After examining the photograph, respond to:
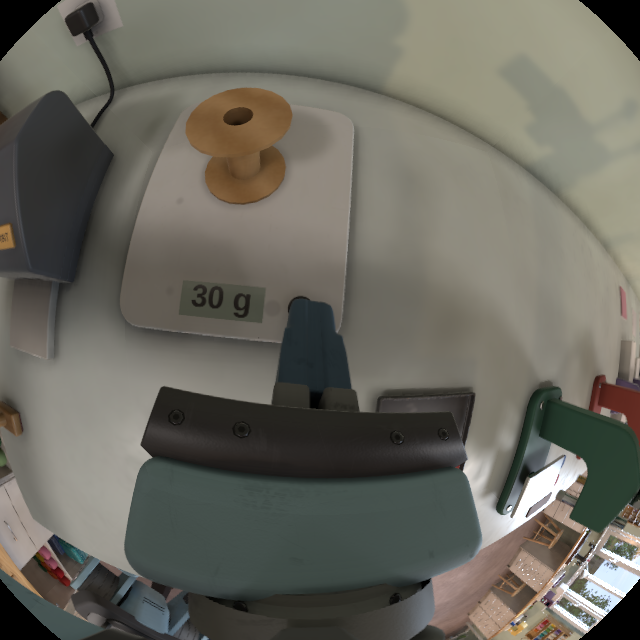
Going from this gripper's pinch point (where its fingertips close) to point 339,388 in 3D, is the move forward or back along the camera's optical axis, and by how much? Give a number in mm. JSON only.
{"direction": "back", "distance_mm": 51}

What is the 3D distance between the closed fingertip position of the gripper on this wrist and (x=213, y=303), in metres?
0.071

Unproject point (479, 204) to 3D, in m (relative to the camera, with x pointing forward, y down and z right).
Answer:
(0.227, -0.135, 0.187)

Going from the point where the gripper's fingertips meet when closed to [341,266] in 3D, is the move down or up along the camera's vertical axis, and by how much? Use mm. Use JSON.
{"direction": "up", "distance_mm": 43}

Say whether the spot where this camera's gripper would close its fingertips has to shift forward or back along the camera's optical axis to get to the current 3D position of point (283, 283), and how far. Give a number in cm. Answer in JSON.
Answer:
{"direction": "forward", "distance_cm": 3.5}

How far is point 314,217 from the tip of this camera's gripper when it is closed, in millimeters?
90

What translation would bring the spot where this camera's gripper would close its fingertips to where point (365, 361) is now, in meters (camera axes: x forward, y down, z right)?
(0.063, 0.029, 0.044)

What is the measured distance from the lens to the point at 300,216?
170 mm

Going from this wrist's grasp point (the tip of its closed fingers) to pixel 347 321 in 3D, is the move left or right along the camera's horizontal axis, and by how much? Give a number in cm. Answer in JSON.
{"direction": "right", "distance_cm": 2.9}

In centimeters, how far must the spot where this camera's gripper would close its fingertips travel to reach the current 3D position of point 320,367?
4.5

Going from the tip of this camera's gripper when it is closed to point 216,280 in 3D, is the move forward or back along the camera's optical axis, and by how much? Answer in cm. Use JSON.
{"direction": "forward", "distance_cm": 2.7}

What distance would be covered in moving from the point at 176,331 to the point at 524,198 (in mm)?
459

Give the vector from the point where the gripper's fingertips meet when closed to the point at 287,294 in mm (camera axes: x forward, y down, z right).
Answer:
(35, -22, -14)

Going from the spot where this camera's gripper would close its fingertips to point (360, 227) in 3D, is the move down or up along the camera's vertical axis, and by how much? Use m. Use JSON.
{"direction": "up", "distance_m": 0.082}

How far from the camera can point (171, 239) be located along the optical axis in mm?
152

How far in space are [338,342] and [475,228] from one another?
0.762 ft

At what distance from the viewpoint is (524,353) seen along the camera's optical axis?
23.4 centimetres

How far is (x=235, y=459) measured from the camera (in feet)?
0.164

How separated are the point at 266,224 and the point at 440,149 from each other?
0.760 ft

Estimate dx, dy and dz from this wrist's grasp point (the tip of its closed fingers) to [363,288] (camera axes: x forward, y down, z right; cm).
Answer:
(6.4, -3.0, 4.2)
